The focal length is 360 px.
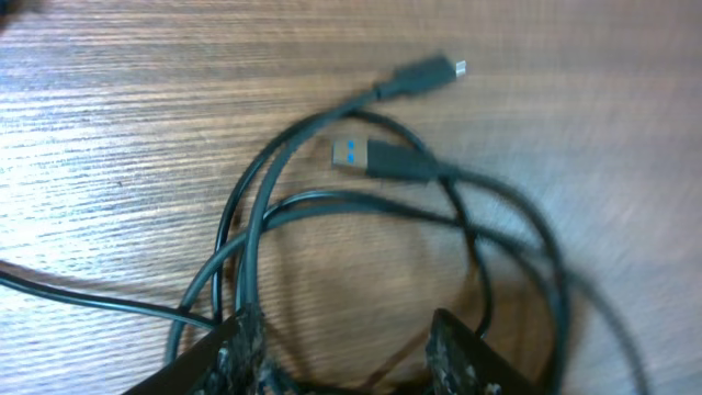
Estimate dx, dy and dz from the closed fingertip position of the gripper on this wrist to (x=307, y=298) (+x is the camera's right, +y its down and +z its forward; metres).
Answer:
(-0.015, 0.003, 0.036)

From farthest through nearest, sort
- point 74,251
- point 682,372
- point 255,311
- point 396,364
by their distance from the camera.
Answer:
point 682,372 → point 396,364 → point 74,251 → point 255,311

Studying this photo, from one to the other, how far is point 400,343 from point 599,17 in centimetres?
17.7

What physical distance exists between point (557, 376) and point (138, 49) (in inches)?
8.37

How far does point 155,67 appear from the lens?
0.121 m

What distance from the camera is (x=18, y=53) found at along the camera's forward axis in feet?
0.367

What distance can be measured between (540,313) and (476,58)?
114 mm

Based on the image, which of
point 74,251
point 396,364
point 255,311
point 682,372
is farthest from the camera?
point 682,372

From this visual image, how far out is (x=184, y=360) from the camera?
0.063 metres

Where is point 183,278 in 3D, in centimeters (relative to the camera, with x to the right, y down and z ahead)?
(-5.8, 2.7, 12.2)

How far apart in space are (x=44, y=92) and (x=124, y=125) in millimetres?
25

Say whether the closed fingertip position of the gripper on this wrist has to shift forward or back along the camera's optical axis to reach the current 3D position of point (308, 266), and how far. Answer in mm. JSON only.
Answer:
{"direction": "forward", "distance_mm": 37}

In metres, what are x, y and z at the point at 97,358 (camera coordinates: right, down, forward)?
(-0.083, 0.052, 0.115)

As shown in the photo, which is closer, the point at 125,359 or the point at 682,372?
the point at 125,359

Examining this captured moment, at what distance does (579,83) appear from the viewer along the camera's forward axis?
16.4 cm

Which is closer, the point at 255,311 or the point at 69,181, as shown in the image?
the point at 255,311

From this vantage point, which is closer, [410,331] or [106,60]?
[106,60]

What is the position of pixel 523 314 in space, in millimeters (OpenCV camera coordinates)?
(75, 50, 154)

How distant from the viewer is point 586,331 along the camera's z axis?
161 millimetres

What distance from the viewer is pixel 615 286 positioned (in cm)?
16.6

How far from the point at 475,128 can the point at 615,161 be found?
7.7 centimetres

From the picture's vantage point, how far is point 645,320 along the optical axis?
0.170 metres

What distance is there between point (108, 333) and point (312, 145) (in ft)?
0.306

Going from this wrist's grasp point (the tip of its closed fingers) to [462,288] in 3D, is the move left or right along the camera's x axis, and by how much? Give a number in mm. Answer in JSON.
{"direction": "right", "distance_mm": 47}

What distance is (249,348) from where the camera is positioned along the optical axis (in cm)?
8.4

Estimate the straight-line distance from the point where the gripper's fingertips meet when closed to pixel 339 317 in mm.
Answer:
41

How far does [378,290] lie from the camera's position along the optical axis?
0.138m
